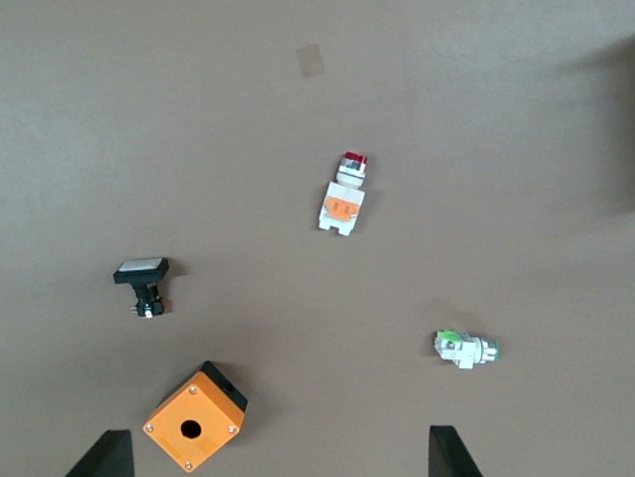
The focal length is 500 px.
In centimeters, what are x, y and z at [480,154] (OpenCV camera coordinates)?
(17.0, -8.8, 52.5)

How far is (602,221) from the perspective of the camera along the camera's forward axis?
1.755ft

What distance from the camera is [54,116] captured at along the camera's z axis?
52.3 centimetres

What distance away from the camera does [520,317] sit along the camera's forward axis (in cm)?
55.3

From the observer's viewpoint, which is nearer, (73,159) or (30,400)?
(73,159)

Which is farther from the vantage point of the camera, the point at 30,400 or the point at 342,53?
the point at 30,400

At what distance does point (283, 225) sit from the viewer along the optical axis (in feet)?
1.768

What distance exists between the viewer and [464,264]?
1.784ft

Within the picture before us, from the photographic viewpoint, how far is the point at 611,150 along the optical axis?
0.523 meters

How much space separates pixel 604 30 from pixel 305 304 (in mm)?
415

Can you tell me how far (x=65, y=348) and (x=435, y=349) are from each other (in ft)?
1.376

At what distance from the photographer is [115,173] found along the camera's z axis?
1.745 ft

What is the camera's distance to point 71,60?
20.21 inches

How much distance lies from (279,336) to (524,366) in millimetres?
278

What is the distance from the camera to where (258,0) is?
50.3 cm

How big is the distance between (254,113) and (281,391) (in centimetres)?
31.0

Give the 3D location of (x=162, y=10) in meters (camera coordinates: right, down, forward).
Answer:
(-0.156, -0.229, 0.505)

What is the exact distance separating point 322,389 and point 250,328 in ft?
0.358

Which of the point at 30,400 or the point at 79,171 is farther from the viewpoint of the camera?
the point at 30,400

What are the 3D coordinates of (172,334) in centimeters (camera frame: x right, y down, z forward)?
(-16.3, 10.8, 56.1)

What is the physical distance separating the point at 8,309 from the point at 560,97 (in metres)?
0.640
